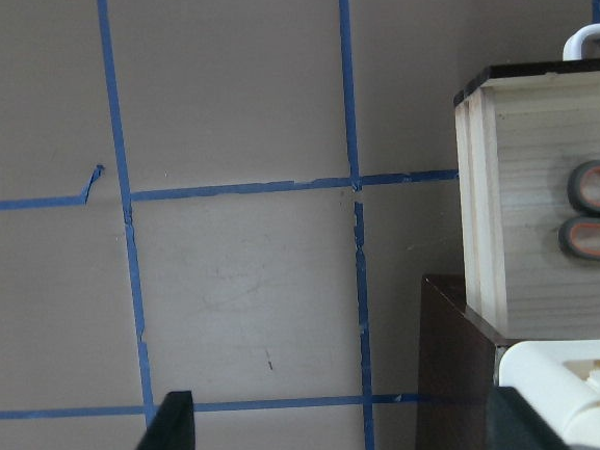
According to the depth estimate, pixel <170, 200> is 0.501 m from the camera.
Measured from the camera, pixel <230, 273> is 0.510 m away.
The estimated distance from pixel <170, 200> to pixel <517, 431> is 0.429 m.
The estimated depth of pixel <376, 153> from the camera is 0.487 m.
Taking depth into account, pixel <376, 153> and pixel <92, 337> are 0.363 m apart.
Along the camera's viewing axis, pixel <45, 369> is 0.531 m out.
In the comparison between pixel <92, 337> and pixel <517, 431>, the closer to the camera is pixel <517, 431>.
